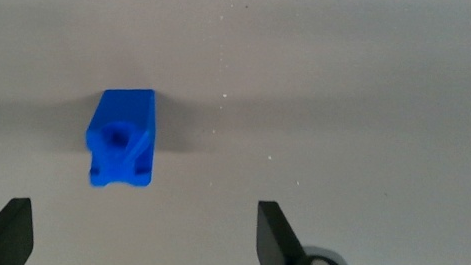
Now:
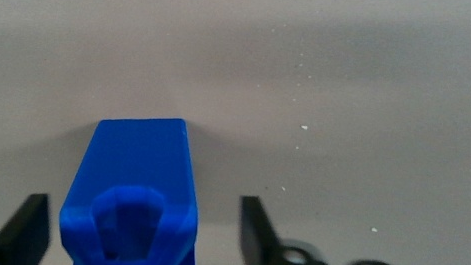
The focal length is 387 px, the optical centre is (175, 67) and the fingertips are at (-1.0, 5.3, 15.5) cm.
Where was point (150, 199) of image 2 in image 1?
[129, 128]
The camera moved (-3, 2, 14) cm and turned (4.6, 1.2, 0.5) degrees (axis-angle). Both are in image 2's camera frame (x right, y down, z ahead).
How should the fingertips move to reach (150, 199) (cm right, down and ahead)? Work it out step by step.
Same point in image 1: (129, 128)
Lens distortion: small
With the camera's turn undone = (129, 128) rotated by (-4.6, -1.2, -0.5) degrees = (121, 161)
Disparity in y = 161 - 199 = -38 px
Pixels from centre = 161 - 67 = 94 px
Depth = (focal length × move down - pixels from centre × move ahead) / disparity = (387 × 2 - 94 × 14) / (-38) = (774 - 1316) / (-38) = -542 / (-38) = 14.3 cm
Right of the camera = (x - centre x) × depth / focal length = (150 - 175) × 14.3 / 387 = -0.9 cm
Down from the camera = (y - centre y) × depth / focal length = (199 - 67) × 14.3 / 387 = 4.9 cm
From the fingertips = (right, down, depth) - fingertips = (-0.9, 4.9, 14.3) - (-1.0, 5.3, 15.5) = (0.1, -0.4, -1.2) cm
If I closed now, would that point be between the fingertips? yes
